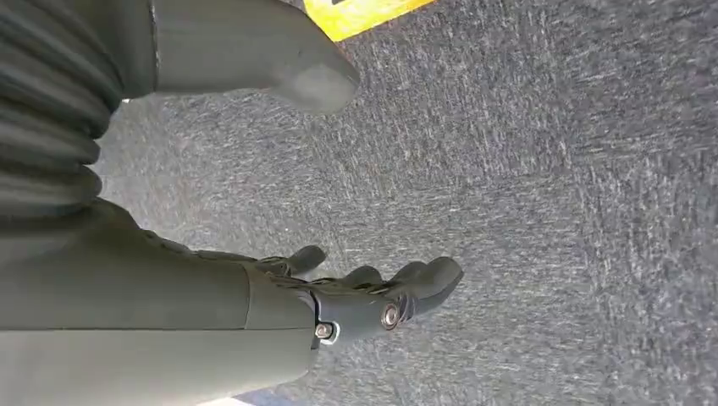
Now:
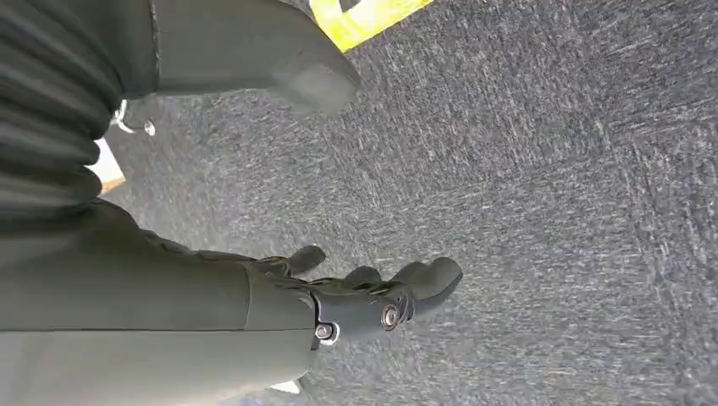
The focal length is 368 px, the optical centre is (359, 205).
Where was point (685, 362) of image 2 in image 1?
[613, 365]
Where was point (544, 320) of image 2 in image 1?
[496, 320]
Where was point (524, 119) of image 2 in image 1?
[496, 131]
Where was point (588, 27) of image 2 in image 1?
[563, 53]
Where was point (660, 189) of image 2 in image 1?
[609, 210]
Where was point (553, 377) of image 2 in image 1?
[498, 371]
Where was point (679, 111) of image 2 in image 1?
[633, 141]
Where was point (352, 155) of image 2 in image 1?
[330, 146]
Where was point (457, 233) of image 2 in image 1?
[424, 231]
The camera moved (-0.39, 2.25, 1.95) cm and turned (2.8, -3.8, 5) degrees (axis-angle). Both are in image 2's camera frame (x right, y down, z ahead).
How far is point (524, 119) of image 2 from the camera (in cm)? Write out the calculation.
Same point in image 1: (496, 131)
Lens distortion: small
With the camera's turn undone = (496, 131) rotated by (-2.8, 3.8, -5) degrees = (517, 135)
Disparity in y = 135 - 119 = 16 px
Pixels from centre = 135 - 205 = -70 px
Depth = (focal length * move down - pixels from centre * move ahead) / disparity = (368 * 2.25 - (-70) * 1.95) / 16 = (828 - (-136.5)) / 16 = 964.5 / 16 = 60.3 cm
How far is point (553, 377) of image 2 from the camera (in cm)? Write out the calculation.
Same point in image 1: (498, 371)
Lens distortion: small
With the camera's turn undone = (498, 371) rotated by (-2.8, 3.8, -5) degrees = (546, 384)
Disparity in x = 546 - 553 = -7 px, too small to triangulate
Estimated depth ≈ 75.0 cm
